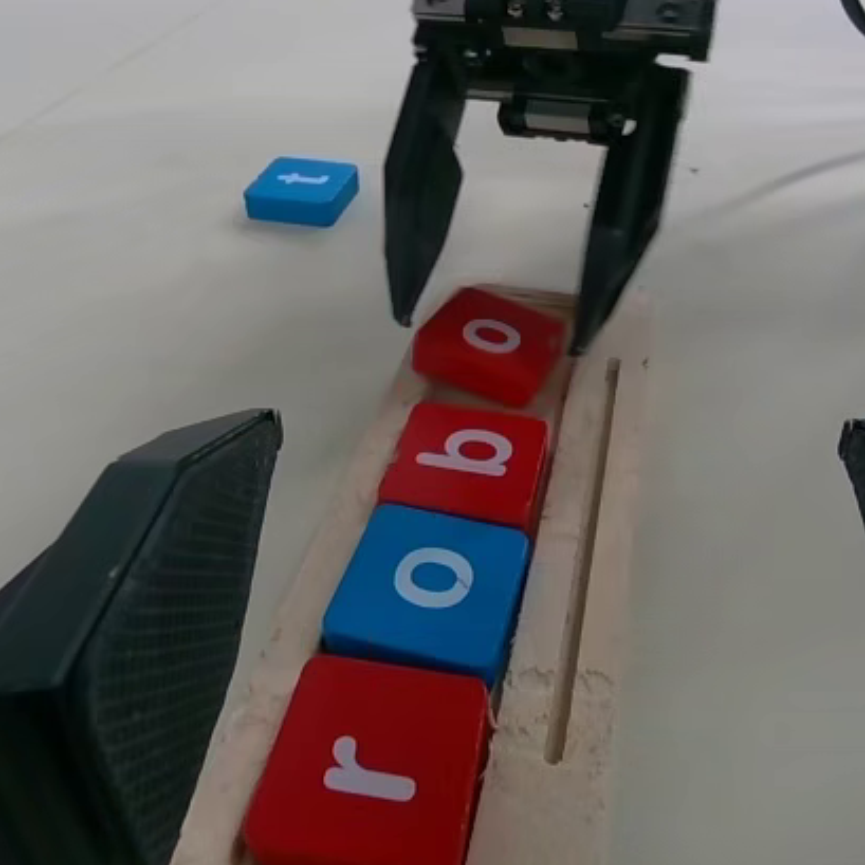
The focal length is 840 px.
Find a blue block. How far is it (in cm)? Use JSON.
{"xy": [430, 589], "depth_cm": 13.7}
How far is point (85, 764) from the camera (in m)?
0.058
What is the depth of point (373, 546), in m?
0.144
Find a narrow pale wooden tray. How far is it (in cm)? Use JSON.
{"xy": [538, 840], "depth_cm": 11.2}
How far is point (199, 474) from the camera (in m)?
0.076
